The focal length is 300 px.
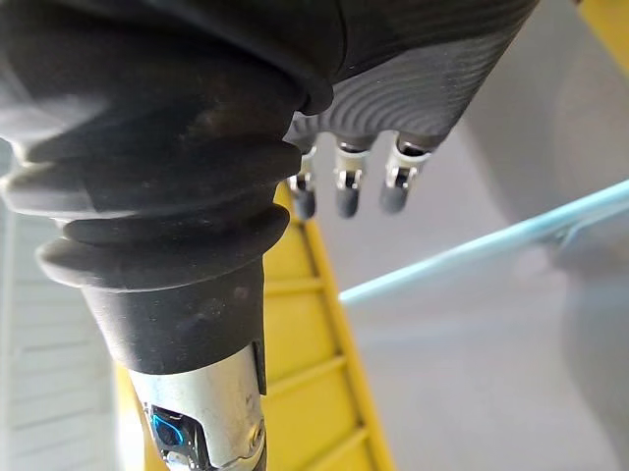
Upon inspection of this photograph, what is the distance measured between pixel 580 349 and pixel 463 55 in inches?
33.94

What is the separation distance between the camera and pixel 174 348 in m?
0.070

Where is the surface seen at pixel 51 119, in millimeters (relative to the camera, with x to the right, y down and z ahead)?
(-37, -19, 43)

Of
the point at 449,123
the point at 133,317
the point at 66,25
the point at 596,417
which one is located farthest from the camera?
the point at 596,417

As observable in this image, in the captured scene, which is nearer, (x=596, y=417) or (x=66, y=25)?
(x=66, y=25)

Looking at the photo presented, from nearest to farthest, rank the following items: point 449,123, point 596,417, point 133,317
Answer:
point 133,317, point 449,123, point 596,417

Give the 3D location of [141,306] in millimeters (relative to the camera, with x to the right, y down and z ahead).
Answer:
(-35, 13, 65)

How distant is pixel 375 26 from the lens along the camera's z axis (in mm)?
63

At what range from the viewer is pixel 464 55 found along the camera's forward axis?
0.075 metres

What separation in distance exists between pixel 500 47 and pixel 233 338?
105 mm

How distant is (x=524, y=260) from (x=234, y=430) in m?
0.855

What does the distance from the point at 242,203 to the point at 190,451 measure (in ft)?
0.221

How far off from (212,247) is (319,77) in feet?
0.135

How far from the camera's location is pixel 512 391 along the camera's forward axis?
73.7cm

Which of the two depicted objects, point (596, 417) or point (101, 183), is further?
point (596, 417)

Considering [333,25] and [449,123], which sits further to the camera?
[449,123]

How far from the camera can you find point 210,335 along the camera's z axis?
0.073 meters

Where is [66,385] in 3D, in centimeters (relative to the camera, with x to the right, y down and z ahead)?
(-93.6, 53.7, 117.0)

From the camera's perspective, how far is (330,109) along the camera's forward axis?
0.299 feet

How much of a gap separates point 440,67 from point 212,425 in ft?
0.368

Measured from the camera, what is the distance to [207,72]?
0.156 feet

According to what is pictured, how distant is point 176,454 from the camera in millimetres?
78

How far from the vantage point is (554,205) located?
69.4 centimetres
